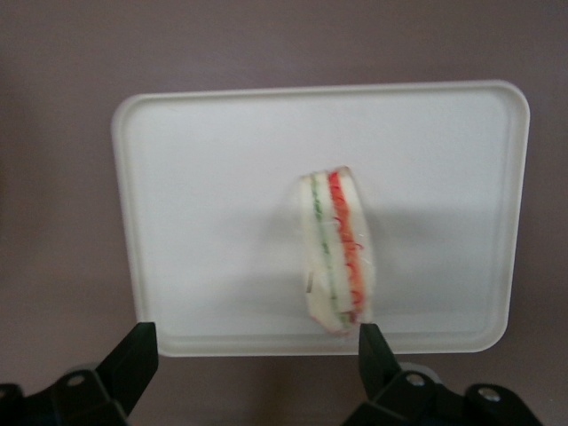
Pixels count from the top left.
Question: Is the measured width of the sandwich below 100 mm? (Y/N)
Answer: Y

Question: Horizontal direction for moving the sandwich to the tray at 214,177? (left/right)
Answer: left

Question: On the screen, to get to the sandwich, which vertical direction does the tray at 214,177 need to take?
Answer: down

